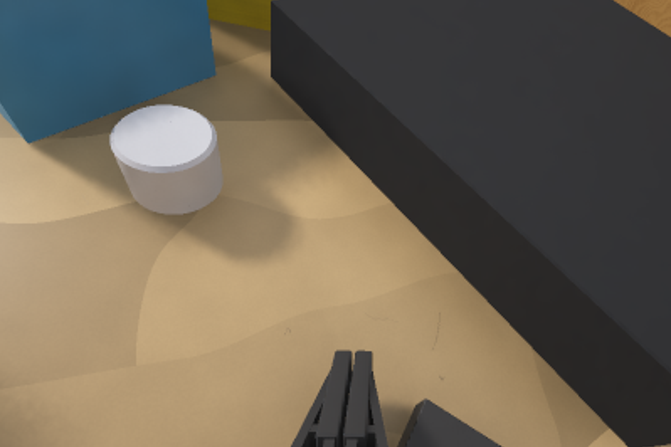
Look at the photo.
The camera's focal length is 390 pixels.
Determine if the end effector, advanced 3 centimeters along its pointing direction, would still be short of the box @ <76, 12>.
yes
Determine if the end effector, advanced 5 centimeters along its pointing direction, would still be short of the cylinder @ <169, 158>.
no
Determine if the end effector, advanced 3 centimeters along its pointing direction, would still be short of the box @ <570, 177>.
yes
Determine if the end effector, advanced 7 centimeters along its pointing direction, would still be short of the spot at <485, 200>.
no
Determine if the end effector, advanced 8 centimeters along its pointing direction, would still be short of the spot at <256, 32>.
yes
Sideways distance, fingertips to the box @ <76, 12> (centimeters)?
Close to 9.5 centimeters to the left.
